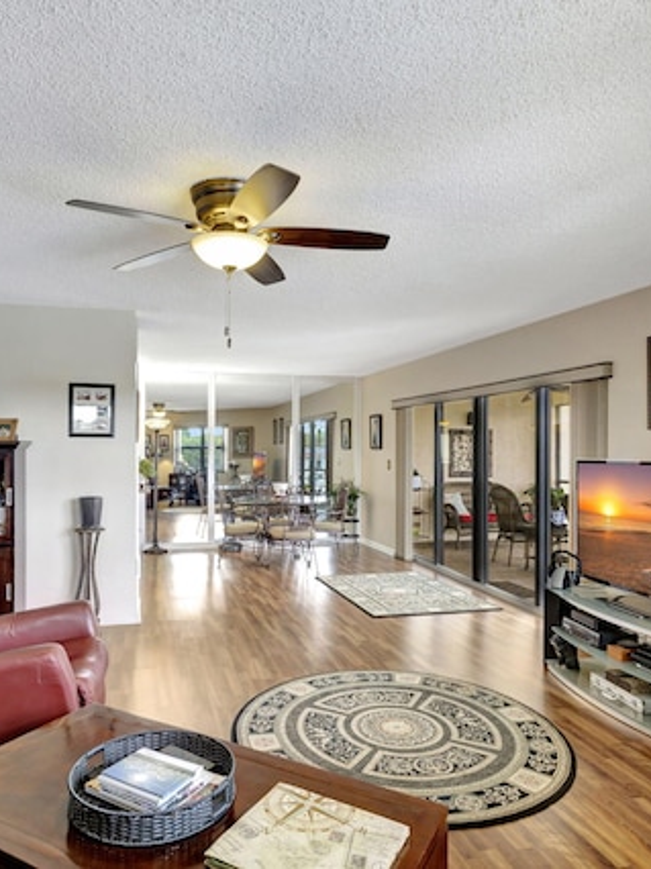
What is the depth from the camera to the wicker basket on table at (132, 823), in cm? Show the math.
Opposite edges: (67, 788), (235, 788)
Real size across the view ≈ 39.6 cm
Size in pixels = 235 - 67 = 168 px
Focal length ≈ 620 px
Distance = focal length · real size / size in pixels = 620 · 39.6 / 168 = 146.1 cm
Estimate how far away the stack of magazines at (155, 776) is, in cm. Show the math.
Opposite edges: (85, 782), (224, 782)
Real size across the view ≈ 35.6 cm
Size in pixels = 224 - 85 = 139 px
Distance = focal length · real size / size in pixels = 620 · 35.6 / 139 = 158.8 cm
